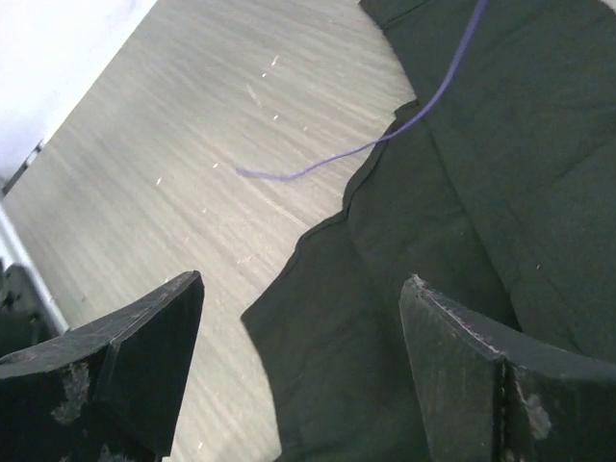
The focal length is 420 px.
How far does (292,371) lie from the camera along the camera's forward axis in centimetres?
28.3

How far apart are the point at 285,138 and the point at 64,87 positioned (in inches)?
15.71

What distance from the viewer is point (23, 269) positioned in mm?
462

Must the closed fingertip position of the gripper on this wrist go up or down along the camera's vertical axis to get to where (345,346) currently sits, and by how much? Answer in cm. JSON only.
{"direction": "down", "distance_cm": 5.7}

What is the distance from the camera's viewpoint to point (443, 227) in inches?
10.14

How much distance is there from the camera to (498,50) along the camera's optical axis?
30.5 cm

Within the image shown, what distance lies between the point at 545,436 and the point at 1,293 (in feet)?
1.787

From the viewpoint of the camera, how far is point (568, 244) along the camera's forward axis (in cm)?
22.9

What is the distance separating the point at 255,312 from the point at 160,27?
1.306 ft

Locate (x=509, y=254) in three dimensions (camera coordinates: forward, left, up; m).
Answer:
(0.234, -0.114, -0.013)

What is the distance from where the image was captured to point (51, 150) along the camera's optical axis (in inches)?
20.85

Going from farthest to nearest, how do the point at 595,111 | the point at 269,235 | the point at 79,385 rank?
the point at 269,235 > the point at 595,111 > the point at 79,385

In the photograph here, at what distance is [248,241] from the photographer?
0.351 meters

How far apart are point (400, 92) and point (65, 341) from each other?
0.310m

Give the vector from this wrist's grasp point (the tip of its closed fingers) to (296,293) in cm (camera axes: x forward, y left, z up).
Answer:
(16.1, 0.5, -2.6)

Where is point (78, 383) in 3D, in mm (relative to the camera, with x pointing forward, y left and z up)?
(70, 39, -26)

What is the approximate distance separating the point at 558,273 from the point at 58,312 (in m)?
0.444

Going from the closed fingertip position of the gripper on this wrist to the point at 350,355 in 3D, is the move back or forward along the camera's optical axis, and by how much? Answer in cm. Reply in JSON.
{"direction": "forward", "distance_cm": 11.9}

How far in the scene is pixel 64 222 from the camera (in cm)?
46.8

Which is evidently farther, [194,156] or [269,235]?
[194,156]

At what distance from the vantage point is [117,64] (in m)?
0.528

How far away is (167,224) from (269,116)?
0.460ft

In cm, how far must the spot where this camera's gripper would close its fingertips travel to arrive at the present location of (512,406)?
8.9

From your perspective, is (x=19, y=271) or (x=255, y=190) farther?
(x=19, y=271)

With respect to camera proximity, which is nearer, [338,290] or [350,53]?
[338,290]

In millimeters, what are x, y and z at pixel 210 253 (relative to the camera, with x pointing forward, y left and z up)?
(364, 85, -20)

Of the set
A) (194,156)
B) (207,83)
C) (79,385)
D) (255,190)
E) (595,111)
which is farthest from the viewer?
(207,83)
